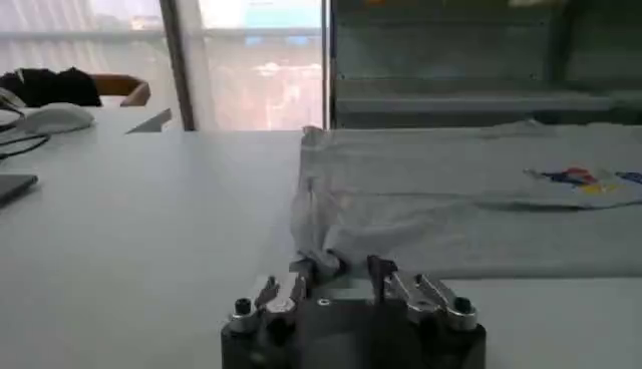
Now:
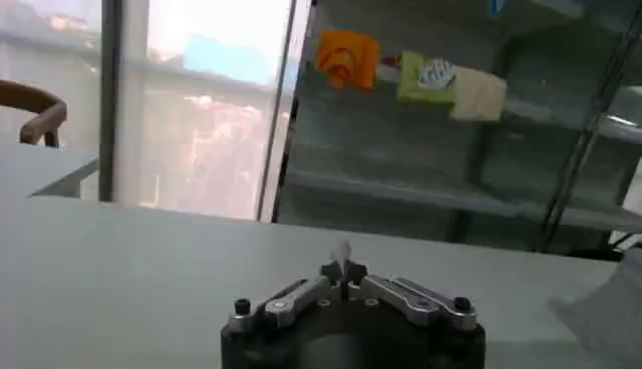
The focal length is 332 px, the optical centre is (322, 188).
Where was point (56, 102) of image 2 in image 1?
[140, 83]
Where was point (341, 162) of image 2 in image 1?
[397, 87]
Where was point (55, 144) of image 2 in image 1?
hidden
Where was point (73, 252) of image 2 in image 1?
[155, 159]
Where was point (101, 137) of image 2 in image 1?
[182, 109]
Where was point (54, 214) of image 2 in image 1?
[141, 141]
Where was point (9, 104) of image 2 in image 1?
[111, 94]
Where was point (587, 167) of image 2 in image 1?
out of view
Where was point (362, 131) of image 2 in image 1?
[417, 51]
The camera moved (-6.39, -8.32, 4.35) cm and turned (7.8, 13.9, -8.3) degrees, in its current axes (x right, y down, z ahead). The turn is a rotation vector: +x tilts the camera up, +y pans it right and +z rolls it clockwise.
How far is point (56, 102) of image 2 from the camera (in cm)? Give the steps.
Same point in image 1: (140, 83)
Lens distortion: small
Corrected for the turn = (140, 83) rotated by (-7.8, -13.9, 8.3) degrees = (46, 83)
Disparity in y = 83 - 102 = -19 px
Pixels from centre = 83 - 188 = -105 px
Depth = (focal length * move down - pixels from centre * move ahead) / disparity = (332 * (-8.32) - (-105) * 4.35) / (-19) = (-2762.24 - (-456.75)) / (-19) = -2305.49 / (-19) = 121.3 cm
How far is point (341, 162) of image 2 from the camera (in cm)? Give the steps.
Same point in image 1: (397, 87)
Lens distortion: small
Corrected for the turn = (397, 87) rotated by (-7.8, -13.9, 8.3) degrees = (324, 142)
Disparity in y = 142 - 162 = -20 px
Pixels from centre = 142 - 188 = -46 px
Depth = (focal length * move down - pixels from centre * move ahead) / disparity = (332 * (-8.32) - (-46) * 4.35) / (-20) = (-2762.24 - (-200.1)) / (-20) = -2562.14 / (-20) = 128.1 cm
